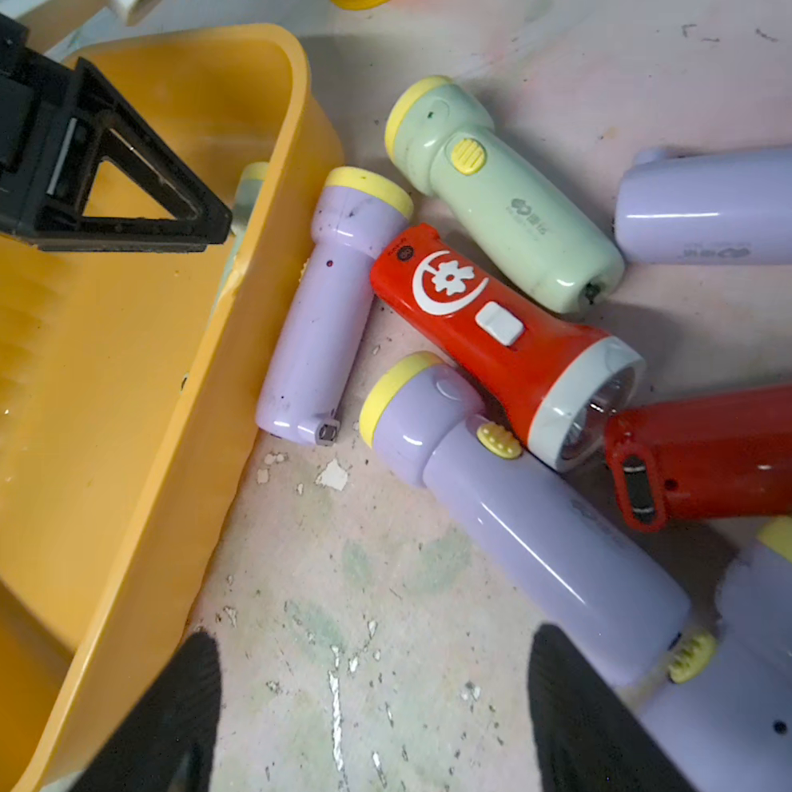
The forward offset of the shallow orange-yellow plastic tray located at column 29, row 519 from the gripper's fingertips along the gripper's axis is 7.9 inches.
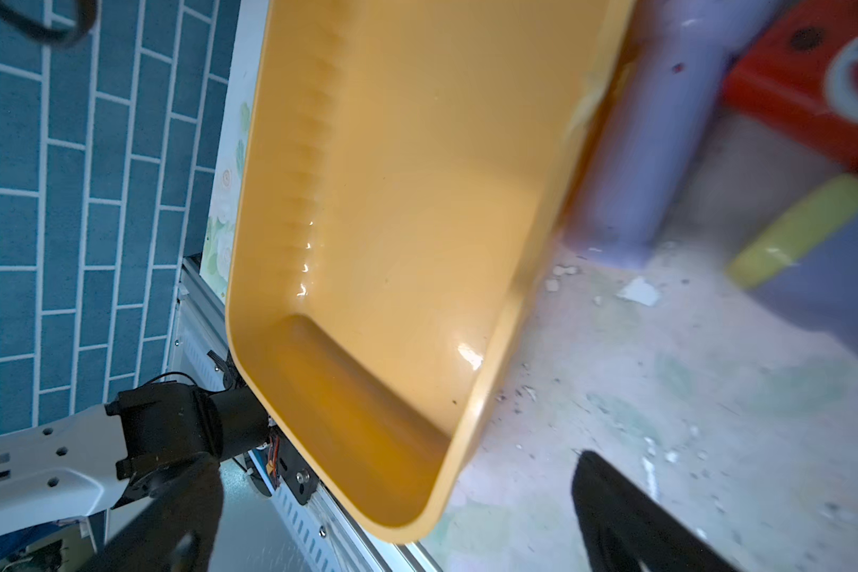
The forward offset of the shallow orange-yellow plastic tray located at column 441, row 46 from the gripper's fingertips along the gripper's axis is 9.0 inches.
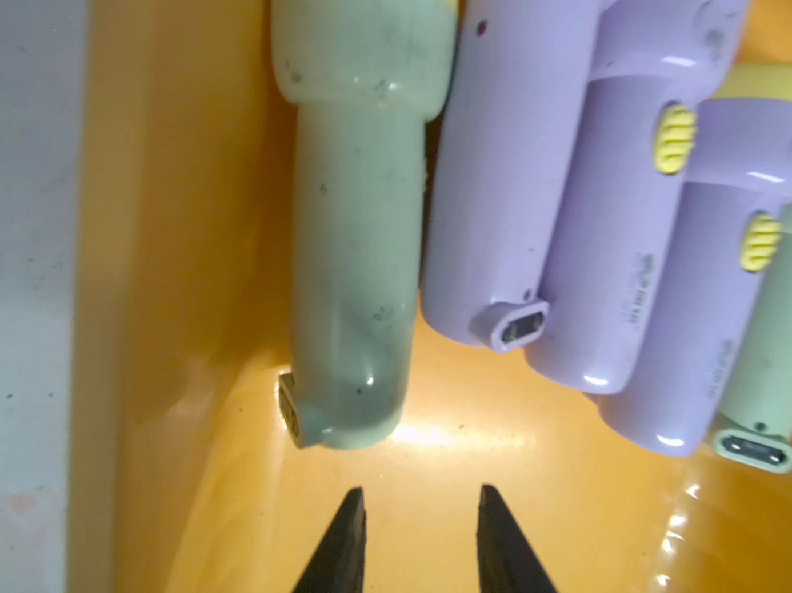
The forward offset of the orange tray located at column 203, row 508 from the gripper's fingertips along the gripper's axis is 0.5 inches.
